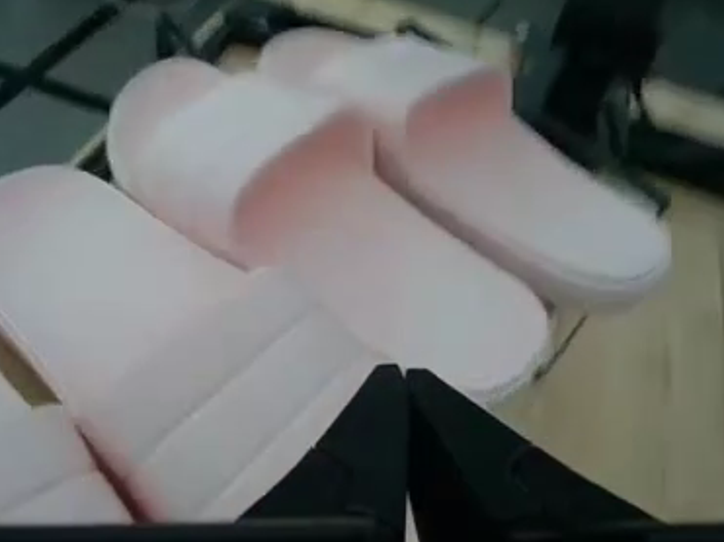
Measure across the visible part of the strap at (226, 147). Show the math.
Physical size ≈ 8.4 cm
Edge pixels: (170, 222), (275, 84)
Size in the image = √((275 - 170)² + (222 - 84)²) = 173 px
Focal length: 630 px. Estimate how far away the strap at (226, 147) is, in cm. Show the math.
Depth = focal length · physical size / size in the image = 630 · 8.4 / 173 = 30.6 cm
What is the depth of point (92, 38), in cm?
212.5
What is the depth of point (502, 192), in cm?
31.8
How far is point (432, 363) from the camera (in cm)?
25.1
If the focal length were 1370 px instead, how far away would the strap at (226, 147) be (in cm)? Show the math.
Depth = focal length · physical size / size in the image = 1370 · 8.4 / 173 = 66.5 cm
